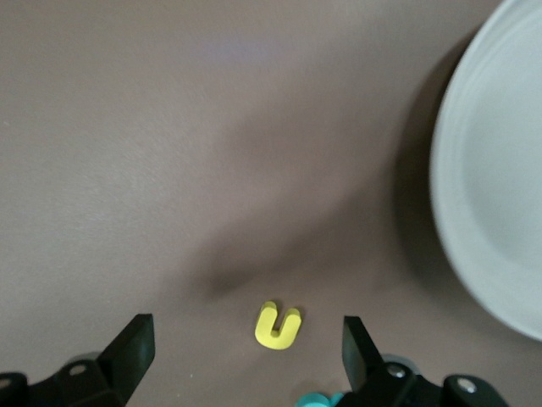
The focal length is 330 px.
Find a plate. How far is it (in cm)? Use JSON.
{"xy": [486, 150], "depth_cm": 17.1}
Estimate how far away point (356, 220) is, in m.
0.18
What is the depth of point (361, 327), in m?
0.13
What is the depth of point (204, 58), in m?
0.17
